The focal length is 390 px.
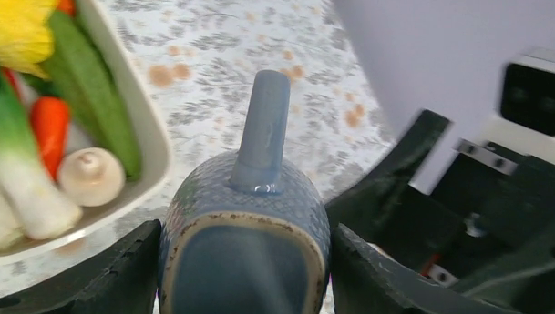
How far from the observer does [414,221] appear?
258 mm

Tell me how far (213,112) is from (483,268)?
52.9 centimetres

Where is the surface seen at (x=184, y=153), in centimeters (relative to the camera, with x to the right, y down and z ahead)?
(-14.6, -0.5, 60.6)

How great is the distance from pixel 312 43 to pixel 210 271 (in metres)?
0.820

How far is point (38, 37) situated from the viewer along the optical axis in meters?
0.448

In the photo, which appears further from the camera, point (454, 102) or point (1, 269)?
point (454, 102)

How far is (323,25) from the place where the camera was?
909 millimetres

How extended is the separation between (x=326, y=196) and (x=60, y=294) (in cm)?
70.1

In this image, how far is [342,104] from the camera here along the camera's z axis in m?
0.865

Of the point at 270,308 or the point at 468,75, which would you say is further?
the point at 468,75

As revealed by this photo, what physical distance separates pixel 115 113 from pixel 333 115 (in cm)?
47.1

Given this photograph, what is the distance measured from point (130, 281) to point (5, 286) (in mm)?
433

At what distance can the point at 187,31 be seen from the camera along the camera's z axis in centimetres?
67.9

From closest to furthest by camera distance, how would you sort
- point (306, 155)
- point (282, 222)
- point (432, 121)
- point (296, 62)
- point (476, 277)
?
point (282, 222), point (476, 277), point (432, 121), point (306, 155), point (296, 62)

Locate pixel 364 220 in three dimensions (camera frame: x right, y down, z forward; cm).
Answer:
(5.6, 4.1, 25.5)

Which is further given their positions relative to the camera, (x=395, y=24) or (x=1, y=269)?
(x=395, y=24)

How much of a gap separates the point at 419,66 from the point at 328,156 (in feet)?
1.055

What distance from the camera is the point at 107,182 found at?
1.583 ft

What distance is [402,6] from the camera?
905 millimetres

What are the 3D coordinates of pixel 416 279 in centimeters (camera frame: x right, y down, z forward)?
(3.2, 2.8, 9.0)

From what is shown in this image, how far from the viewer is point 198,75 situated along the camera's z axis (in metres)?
0.664

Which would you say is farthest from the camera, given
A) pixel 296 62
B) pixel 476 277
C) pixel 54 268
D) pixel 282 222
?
pixel 296 62

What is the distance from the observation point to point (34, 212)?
394 millimetres
